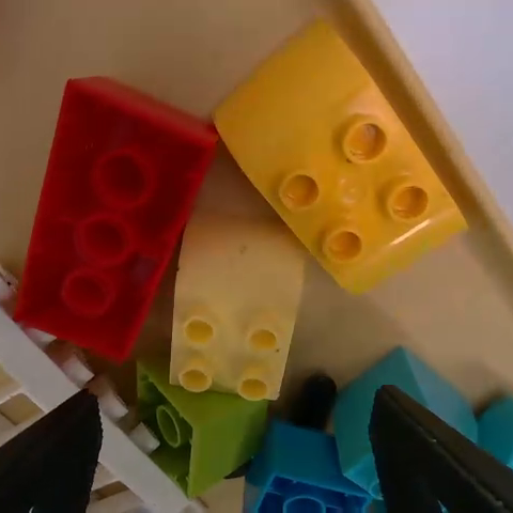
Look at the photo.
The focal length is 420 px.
Q: how wide would u say the bright yellow block located at 322,118 is
Answer in centimetres. Digits only.
A: 3.2
Q: Depth-wise, the bright yellow block located at 322,118 or the pale yellow block located at 237,268: which comes first?
A: bright yellow block
Q: The bright yellow block located at 322,118 length, in centimetres? Digits only.
A: 5.8
